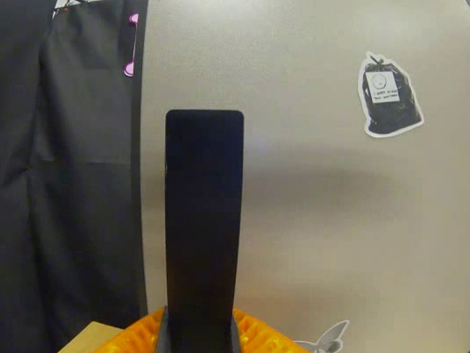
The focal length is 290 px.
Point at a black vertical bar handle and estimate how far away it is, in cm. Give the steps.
Location: (201, 131)
Endpoints: (165, 237), (238, 237)
Size in pixels = 238 - 165 = 73 px
Physical size ≈ 2.8 cm
Depth = focal length · physical size / size in pixels = 290 · 2.8 / 73 = 11.1 cm
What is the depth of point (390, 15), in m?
0.114
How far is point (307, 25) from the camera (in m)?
0.125
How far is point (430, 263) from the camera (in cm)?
13.5
